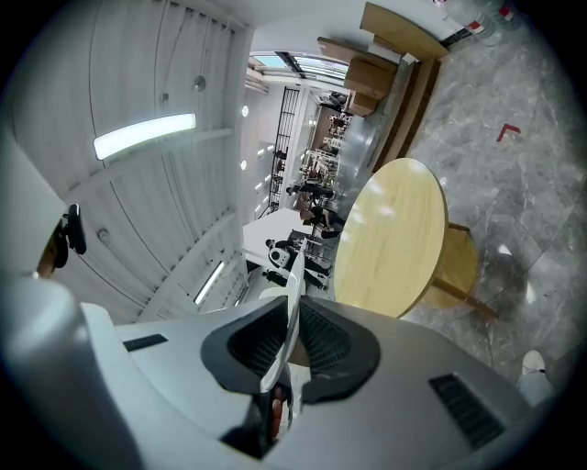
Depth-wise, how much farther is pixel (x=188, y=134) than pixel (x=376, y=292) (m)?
Estimated 1.0 m.
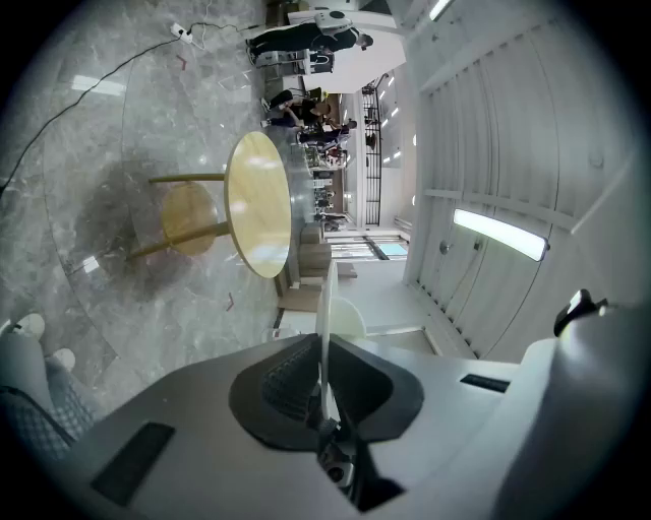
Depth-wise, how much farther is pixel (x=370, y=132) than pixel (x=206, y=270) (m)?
Estimated 4.8 m.
